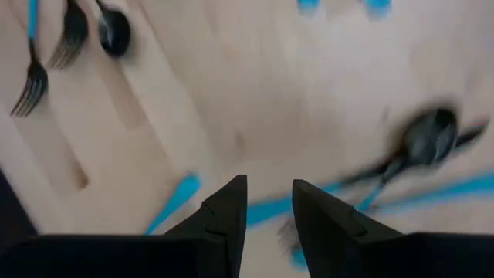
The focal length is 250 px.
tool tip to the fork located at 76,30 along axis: 16.0 cm
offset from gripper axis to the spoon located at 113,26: 12.9 cm left / 7.3 cm up
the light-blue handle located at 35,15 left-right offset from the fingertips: 21.7 cm left
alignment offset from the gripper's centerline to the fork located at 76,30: 17.4 cm left / 7.2 cm up
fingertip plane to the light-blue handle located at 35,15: 17.1 cm
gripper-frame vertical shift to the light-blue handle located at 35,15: 8.6 cm up
